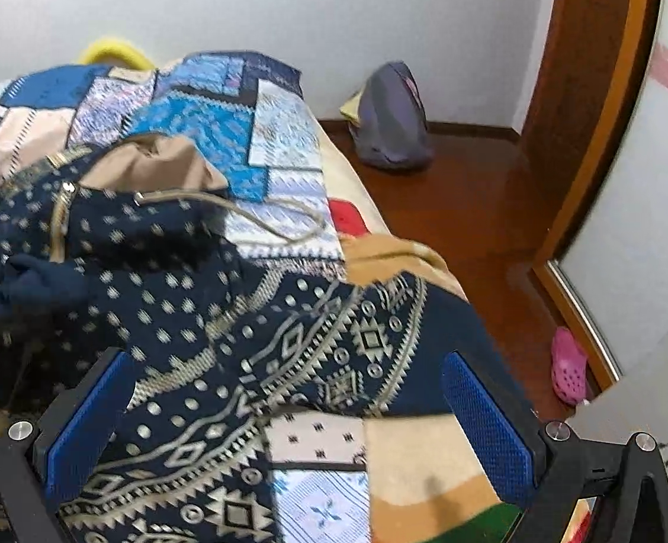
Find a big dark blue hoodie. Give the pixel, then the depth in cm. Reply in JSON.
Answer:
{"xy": [202, 333], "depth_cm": 28.5}

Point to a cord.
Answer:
(249, 214)

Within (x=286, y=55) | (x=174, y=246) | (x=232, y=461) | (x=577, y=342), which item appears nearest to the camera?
(x=232, y=461)

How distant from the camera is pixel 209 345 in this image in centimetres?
27.5

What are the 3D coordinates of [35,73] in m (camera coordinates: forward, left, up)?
(0.523, 0.657, 0.447)

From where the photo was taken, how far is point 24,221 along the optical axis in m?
0.25

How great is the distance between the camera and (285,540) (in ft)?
0.57

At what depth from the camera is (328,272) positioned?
1.178ft

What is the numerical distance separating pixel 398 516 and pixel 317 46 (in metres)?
1.58

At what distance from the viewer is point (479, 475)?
223 mm

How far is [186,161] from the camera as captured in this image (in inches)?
15.41

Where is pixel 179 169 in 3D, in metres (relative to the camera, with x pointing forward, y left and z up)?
(0.384, 0.177, 0.118)

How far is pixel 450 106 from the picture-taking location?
1.70 metres

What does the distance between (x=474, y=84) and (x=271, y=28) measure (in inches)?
41.70

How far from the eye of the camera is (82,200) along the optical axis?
27.1 centimetres

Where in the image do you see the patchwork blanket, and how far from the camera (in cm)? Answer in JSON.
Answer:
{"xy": [202, 108], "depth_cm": 54.7}

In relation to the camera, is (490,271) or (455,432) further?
(490,271)

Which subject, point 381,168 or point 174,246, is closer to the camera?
point 174,246

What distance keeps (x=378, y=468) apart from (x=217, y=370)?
0.450 ft

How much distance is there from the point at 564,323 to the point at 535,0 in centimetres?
159.4
